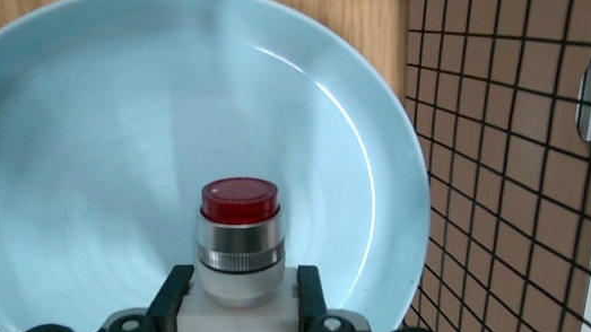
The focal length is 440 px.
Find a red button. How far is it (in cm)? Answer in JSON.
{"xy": [236, 200], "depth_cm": 12.8}
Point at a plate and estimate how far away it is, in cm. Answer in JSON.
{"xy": [66, 147], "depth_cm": 15.0}
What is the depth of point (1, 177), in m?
0.15
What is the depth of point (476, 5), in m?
0.13
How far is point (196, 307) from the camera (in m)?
0.13
